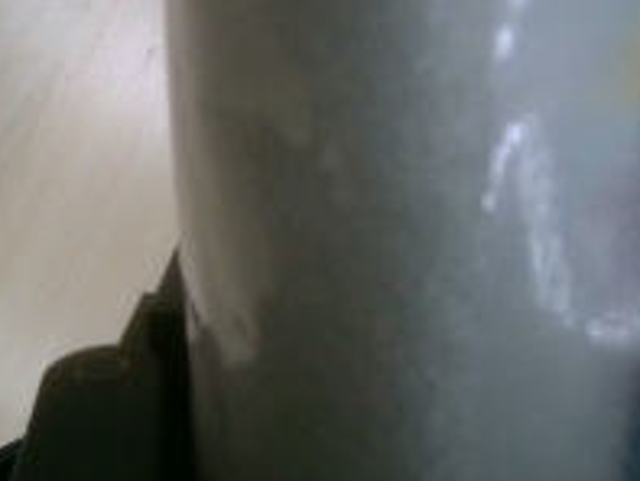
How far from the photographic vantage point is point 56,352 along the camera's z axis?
433mm

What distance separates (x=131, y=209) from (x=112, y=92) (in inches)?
4.09

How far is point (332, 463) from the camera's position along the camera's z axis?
2.66 inches

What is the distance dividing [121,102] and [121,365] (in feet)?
0.999

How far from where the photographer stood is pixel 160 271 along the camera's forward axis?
1.743 ft

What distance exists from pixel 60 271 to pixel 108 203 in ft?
0.152

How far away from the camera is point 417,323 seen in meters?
0.064

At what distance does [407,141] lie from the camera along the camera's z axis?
0.199ft

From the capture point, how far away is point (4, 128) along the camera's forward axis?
0.915 ft

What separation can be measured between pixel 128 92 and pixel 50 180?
0.205 ft

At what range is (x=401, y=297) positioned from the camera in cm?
6.4

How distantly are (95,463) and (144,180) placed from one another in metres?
0.381

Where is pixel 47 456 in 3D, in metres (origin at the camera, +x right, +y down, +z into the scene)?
(-0.024, 0.019, 0.062)

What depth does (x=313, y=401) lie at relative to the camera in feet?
0.220

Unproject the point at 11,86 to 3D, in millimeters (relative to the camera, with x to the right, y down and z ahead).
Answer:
(-120, -60, 270)

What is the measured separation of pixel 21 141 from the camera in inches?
11.56

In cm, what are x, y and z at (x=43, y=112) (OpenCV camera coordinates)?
(-11.8, -5.5, 29.8)
